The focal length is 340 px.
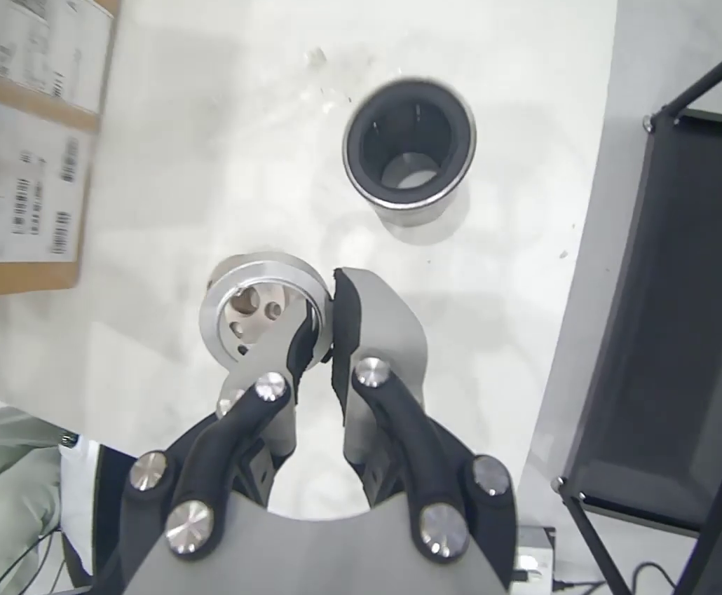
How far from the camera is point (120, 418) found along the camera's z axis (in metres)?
0.26

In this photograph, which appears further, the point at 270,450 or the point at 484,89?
the point at 484,89

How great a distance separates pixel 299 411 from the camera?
0.23 m

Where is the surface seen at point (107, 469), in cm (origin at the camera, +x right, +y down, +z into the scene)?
(-47.2, 32.2, 56.0)

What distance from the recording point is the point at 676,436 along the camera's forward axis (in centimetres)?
66.5

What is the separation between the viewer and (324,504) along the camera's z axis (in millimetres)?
230

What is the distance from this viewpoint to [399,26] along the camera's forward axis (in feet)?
0.62

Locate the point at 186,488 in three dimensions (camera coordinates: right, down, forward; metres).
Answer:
(-0.034, 0.037, 0.060)

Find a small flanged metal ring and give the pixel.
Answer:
(242, 312)

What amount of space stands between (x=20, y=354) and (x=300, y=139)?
0.33 m

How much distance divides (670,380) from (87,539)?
3.961ft

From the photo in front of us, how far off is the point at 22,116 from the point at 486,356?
32.8 centimetres

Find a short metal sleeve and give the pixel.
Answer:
(411, 143)

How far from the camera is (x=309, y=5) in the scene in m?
0.20

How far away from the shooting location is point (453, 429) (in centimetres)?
20.7

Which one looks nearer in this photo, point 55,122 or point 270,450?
point 270,450

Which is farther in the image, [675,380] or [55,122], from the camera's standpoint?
[675,380]

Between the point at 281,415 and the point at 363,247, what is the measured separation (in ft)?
0.46

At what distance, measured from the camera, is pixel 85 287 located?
253 mm
